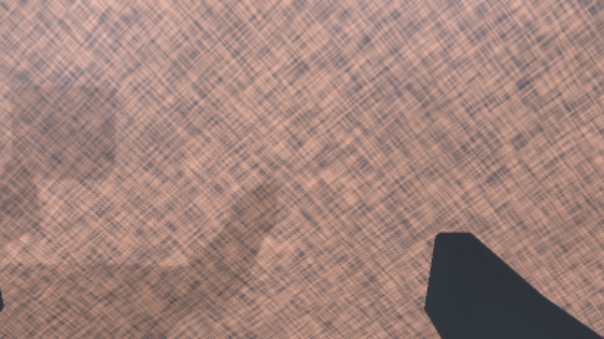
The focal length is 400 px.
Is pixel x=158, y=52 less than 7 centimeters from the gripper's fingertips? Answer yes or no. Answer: No.
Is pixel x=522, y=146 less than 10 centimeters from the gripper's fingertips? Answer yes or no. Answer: No.
